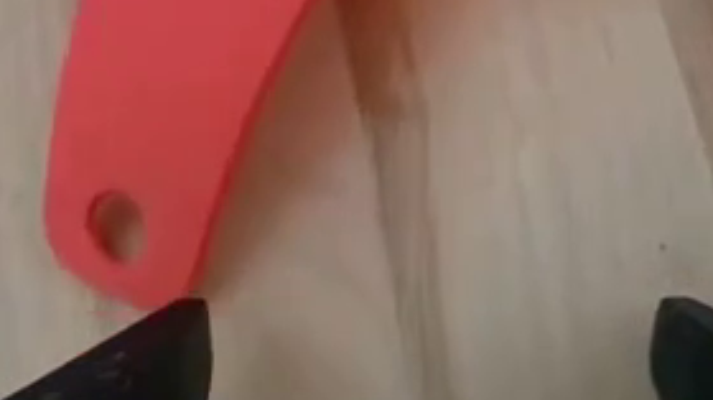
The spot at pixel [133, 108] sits 11.7 cm from the camera.
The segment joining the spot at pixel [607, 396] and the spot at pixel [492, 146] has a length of 3.8 cm.
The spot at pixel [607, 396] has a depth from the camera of 10.9 cm.
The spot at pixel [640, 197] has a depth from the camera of 11.5 cm.
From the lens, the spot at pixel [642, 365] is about 10.9 cm away.
